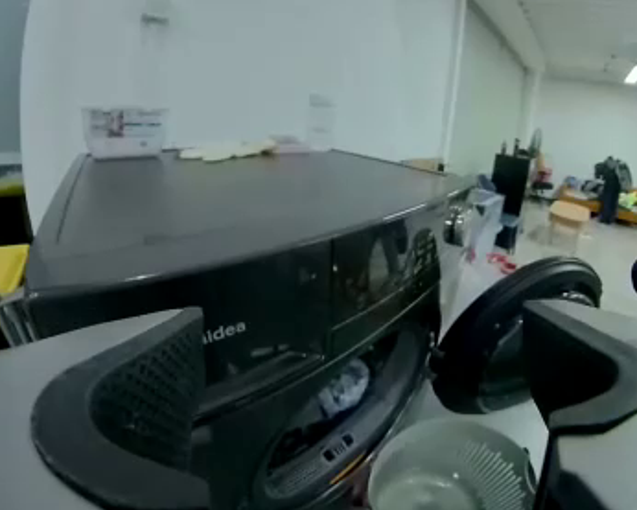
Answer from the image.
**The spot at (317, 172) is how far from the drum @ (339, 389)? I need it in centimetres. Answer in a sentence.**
The drum @ (339, 389) and the spot at (317, 172) are 51 cm apart.

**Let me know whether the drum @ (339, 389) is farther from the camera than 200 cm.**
No.

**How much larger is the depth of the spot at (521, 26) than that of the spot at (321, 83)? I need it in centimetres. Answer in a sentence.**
Measured from the camera, the spot at (521, 26) sits behind the spot at (321, 83) by 115 cm.

